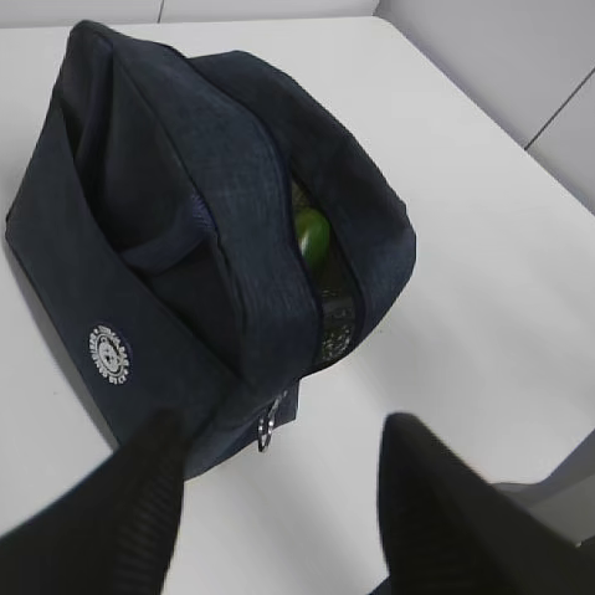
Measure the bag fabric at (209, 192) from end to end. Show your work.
True span ≈ 21.6 cm
Edge pixels: (68, 351), (302, 90)
Apparent span = √((302 − 68)² + (351 − 90)²) = 351 px
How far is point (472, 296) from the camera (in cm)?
60.4
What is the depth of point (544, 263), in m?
0.684
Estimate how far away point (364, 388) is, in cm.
48.5
